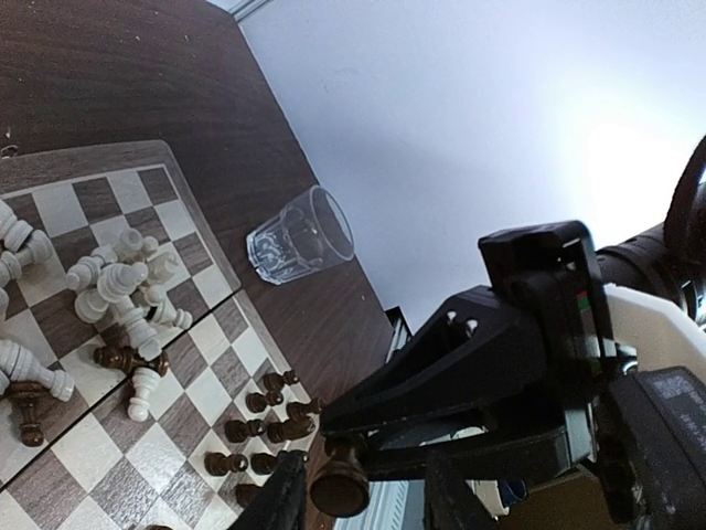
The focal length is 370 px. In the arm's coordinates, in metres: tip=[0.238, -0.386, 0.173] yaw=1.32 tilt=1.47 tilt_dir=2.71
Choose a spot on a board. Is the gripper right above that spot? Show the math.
Board: at (106, 469)
Spot straight below the gripper: (367, 468)
Error right in the picture ≈ -0.014 m
Error up in the picture ≈ 0.008 m
Picture right, in the arm's axes = (cos(yaw), sin(yaw)) = (cos(1.32), sin(1.32)) = (0.248, 0.969)
Picture up, in the arm's axes = (-sin(yaw), cos(yaw)) = (-0.969, 0.248)
Move = error right × picture right + error up × picture up = -0.014 × (0.248, 0.969) + 0.008 × (-0.969, 0.248) = (-0.011, -0.012) m
New position = tip + move = (0.238, -0.386) + (-0.011, -0.012) = (0.227, -0.398) m
Distance to move = √((-0.011)² + (-0.012)²) = 0.016 m
Lined up (within 0.02 m)? 0.016 < 0.02, so yes
